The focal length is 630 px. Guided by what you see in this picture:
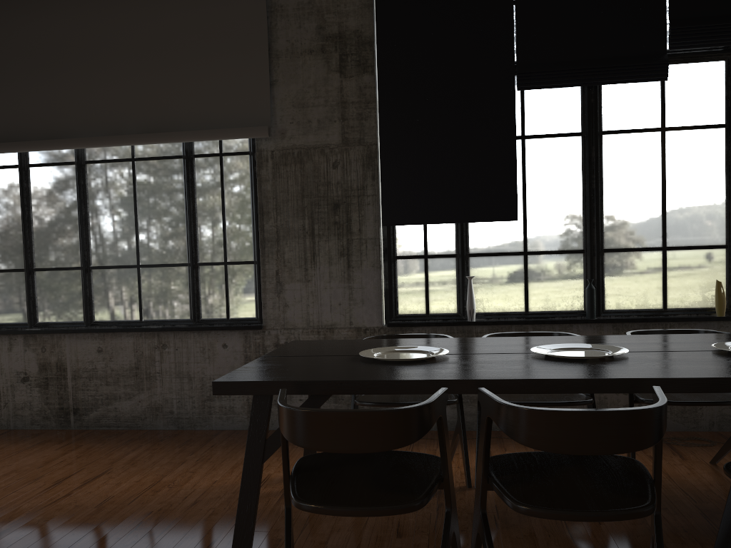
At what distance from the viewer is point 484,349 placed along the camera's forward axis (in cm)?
386

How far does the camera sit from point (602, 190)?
5.60 m

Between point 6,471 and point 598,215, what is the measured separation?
17.6 ft

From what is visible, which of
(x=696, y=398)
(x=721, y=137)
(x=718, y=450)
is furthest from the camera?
(x=721, y=137)

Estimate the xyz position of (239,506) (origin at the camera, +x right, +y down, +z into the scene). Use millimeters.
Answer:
(-625, 1055, 3140)

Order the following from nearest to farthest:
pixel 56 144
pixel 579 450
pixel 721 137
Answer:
pixel 579 450 → pixel 721 137 → pixel 56 144

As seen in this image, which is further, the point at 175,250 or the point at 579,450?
the point at 175,250

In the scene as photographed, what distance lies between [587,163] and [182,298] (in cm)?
397

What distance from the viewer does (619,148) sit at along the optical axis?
5558 mm

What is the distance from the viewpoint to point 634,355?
3455 mm

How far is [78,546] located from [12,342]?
3457mm

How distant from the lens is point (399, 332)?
5.80m

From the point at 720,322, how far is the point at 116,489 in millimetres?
5037

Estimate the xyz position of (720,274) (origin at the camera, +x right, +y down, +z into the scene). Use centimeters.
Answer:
(309, -17, 550)

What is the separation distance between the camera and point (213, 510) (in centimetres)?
406

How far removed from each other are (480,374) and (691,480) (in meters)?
2.29

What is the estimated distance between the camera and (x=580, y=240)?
564cm

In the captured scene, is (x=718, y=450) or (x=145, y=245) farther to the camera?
(x=145, y=245)

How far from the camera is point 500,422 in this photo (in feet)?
8.26

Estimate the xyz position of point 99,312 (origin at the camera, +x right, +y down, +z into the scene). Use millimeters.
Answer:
(-2641, 184, 6285)

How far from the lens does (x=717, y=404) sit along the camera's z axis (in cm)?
400

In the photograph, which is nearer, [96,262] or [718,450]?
[718,450]

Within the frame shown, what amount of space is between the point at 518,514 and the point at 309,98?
3966mm
